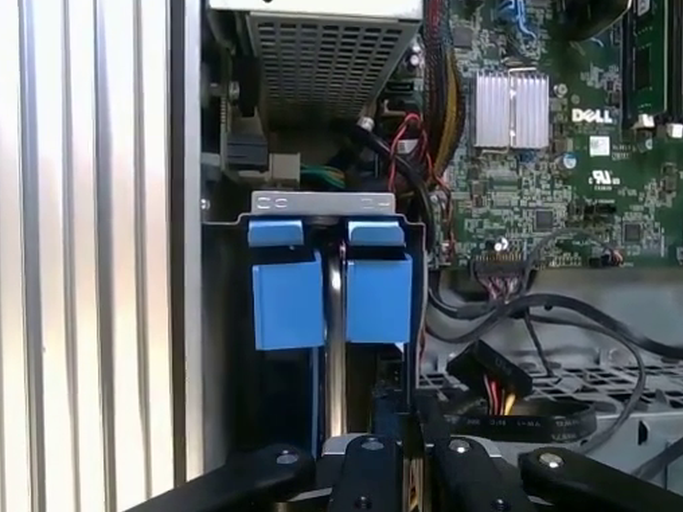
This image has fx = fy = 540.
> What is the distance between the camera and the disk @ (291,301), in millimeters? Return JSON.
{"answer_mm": 164}
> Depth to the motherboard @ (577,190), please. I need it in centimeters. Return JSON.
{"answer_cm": 31.9}
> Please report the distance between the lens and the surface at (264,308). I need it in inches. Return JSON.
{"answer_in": 6.4}
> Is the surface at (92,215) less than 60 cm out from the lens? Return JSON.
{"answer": true}
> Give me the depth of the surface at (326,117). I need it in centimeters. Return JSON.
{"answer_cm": 28.1}
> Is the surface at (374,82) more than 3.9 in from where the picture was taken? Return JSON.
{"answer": true}
